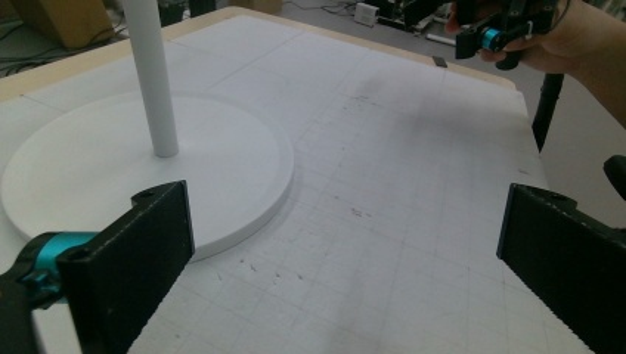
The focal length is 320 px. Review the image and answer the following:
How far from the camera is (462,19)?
1.086 ft

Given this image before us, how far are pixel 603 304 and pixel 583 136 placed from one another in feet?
7.78

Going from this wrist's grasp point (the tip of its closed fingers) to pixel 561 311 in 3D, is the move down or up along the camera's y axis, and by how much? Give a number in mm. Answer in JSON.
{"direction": "down", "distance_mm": 23}

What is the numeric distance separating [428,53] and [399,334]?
2677mm

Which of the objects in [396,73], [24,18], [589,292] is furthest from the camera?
[24,18]

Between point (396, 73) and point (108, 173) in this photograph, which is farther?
point (396, 73)

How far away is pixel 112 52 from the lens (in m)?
0.41

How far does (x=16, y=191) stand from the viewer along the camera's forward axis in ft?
0.69

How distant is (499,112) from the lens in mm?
424

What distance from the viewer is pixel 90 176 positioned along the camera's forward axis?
227 millimetres

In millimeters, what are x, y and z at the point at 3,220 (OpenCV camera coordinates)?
(-197, 28, 203)

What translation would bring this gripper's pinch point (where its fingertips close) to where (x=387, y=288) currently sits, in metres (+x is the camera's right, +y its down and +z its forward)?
(0.038, 0.063, 0.090)

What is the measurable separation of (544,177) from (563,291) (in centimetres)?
30.9

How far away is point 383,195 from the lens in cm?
27.0

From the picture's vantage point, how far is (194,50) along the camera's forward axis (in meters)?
0.44

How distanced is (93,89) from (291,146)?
0.23 metres

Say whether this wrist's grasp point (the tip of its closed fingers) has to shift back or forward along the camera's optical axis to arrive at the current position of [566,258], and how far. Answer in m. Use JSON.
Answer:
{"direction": "back", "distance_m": 0.043}

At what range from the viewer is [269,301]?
18.6cm

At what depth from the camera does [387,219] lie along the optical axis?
250 mm

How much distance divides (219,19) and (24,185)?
0.45 metres

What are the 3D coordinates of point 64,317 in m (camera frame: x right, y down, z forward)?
(-0.129, 0.073, 0.165)

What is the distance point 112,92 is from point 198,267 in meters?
0.24

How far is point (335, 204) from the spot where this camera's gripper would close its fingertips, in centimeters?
14.2

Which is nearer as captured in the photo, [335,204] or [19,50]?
[335,204]

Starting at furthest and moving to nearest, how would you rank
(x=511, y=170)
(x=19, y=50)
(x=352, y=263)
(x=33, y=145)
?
(x=19, y=50)
(x=511, y=170)
(x=33, y=145)
(x=352, y=263)

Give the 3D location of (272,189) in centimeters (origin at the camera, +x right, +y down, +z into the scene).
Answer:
(-3.1, 0.9, 24.3)
